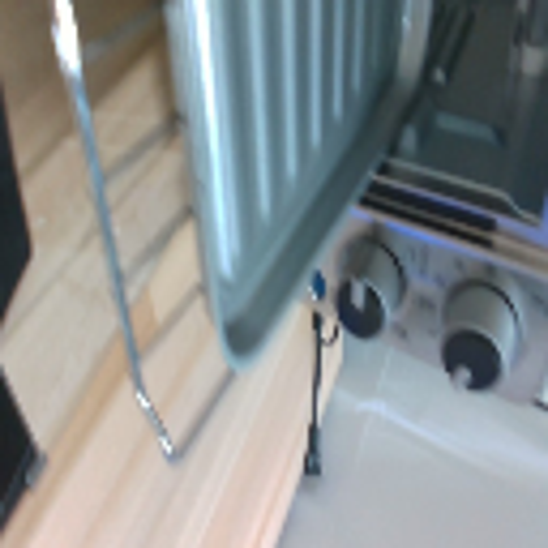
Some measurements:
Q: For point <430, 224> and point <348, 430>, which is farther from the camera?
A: Point <348, 430>
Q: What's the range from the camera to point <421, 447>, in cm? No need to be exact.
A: About 74 cm
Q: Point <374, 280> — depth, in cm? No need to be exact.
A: About 28 cm
